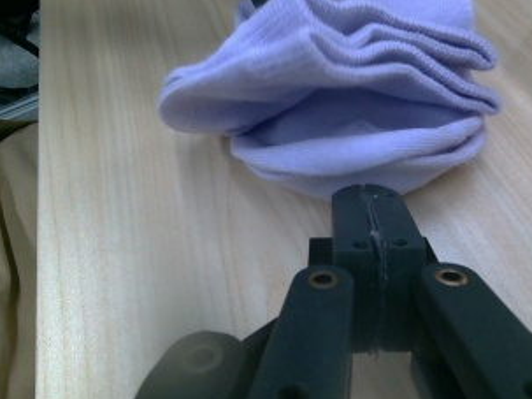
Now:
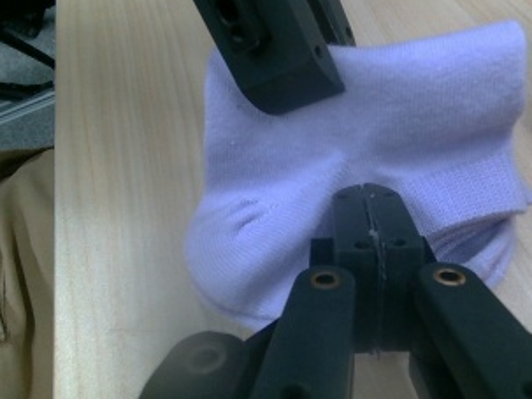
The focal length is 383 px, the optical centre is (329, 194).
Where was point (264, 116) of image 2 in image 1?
moved
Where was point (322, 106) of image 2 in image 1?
moved
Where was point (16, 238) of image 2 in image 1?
[1, 202]
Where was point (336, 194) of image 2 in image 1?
moved
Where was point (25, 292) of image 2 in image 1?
[10, 254]
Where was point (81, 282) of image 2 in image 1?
[65, 209]
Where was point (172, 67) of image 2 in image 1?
[156, 21]
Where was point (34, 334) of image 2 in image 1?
[19, 294]
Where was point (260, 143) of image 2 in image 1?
moved
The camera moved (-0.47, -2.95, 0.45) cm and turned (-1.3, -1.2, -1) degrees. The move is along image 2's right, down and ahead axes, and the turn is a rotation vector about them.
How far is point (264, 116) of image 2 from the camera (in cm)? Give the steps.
Match in image 1: it moved, so can't triangulate
Estimated depth ≈ 9.9 cm
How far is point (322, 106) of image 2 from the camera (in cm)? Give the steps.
Match in image 1: it moved, so can't triangulate
Estimated depth ≈ 9.6 cm
